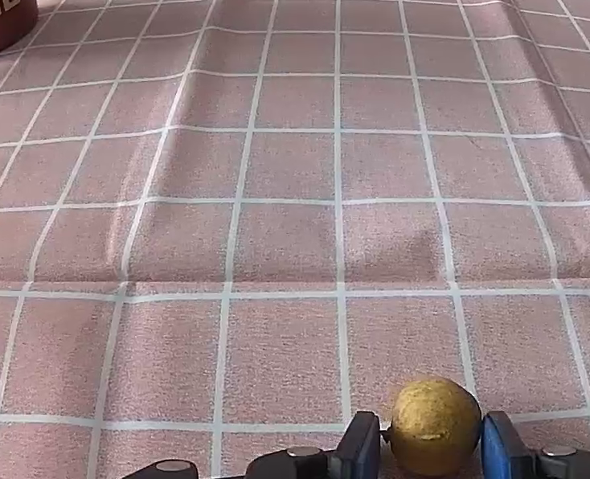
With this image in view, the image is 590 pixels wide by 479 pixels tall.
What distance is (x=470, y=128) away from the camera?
261 mm

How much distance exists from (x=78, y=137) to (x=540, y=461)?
241 millimetres

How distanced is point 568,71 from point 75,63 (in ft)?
0.901

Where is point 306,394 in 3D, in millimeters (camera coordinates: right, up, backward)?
(3, -46, -176)

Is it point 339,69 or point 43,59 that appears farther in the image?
point 43,59

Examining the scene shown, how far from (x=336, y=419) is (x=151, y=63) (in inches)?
8.66

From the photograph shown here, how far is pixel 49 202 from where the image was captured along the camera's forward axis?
0.779 ft

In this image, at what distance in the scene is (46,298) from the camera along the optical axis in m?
0.204

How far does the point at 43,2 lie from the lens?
0.379 metres

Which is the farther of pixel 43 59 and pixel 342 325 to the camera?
pixel 43 59

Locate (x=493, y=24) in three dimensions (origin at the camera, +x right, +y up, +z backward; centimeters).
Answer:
(11.3, 13.1, -33.0)

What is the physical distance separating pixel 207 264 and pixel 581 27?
28.5 cm

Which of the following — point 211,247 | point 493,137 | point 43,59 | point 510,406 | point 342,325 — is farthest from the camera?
point 43,59

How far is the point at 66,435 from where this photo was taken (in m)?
0.169

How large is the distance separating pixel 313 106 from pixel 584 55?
17.0 cm

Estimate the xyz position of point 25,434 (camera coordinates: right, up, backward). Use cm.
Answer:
(-8.8, -5.8, -16.9)

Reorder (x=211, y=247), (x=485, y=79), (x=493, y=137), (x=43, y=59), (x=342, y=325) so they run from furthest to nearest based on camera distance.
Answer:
(x=43, y=59)
(x=485, y=79)
(x=493, y=137)
(x=211, y=247)
(x=342, y=325)

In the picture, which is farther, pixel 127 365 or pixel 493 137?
pixel 493 137

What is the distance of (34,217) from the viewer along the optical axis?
232 millimetres

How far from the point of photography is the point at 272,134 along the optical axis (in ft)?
0.851

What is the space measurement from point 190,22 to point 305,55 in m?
0.081

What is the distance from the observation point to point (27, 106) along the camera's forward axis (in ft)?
0.947

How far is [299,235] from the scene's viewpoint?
0.218 metres
